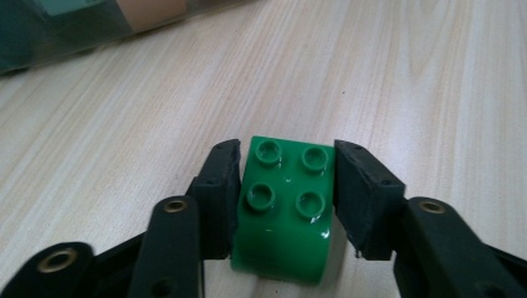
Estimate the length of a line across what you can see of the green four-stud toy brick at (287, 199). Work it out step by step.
Real span ≈ 4.4 cm
Opposite edges: (276, 278), (296, 142)
Apparent span = sqrt((296 - 276)^2 + (278 - 142)^2) = 137 px
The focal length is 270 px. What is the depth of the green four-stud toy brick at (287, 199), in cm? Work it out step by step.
Distance = focal length * real span / apparent span = 270 * 4.4 / 137 = 8.7 cm
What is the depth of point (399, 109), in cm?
12.9
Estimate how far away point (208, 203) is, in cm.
7.2
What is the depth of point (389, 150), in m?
0.12
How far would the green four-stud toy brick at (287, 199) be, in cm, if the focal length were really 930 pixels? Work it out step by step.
Distance = focal length * real span / apparent span = 930 * 4.4 / 137 = 29.9 cm
